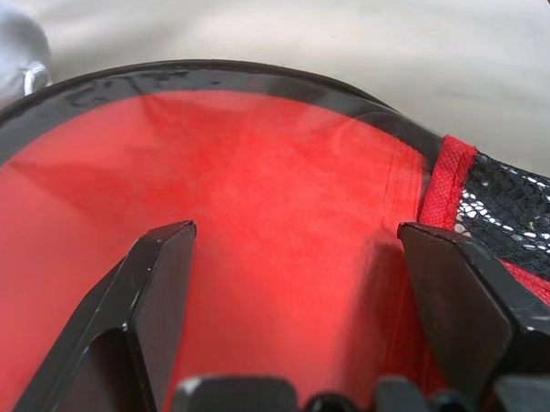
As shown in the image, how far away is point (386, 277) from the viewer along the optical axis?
103 mm

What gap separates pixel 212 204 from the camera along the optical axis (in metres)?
0.12

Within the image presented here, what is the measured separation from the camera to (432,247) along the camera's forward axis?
0.09m

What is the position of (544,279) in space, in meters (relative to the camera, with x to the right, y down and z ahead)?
(0.077, 0.021, 0.102)

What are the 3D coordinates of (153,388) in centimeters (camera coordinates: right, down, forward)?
(-2.2, 3.4, 6.6)

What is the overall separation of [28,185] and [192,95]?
2.75 inches

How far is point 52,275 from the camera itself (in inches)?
3.97

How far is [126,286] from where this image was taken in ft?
0.22

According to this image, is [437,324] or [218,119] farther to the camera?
[218,119]

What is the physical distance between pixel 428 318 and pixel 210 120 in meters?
0.10

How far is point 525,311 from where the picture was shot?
0.06 metres

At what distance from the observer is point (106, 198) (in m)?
0.12

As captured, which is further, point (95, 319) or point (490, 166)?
point (490, 166)

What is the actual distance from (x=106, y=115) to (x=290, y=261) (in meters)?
0.10

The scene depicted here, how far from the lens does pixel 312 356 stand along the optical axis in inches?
3.57

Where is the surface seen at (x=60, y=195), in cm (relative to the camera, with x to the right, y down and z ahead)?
(-7.1, -0.4, 11.7)

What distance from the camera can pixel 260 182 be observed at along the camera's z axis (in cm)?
12.6

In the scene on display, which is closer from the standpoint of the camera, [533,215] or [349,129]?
[533,215]

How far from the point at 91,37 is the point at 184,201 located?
0.528ft

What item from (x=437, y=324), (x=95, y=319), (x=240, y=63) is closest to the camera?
(x=95, y=319)

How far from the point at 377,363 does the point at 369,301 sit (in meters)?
0.02

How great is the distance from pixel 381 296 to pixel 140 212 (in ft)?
0.26

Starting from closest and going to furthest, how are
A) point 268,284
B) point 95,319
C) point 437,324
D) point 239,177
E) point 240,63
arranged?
point 95,319 < point 437,324 < point 268,284 < point 239,177 < point 240,63
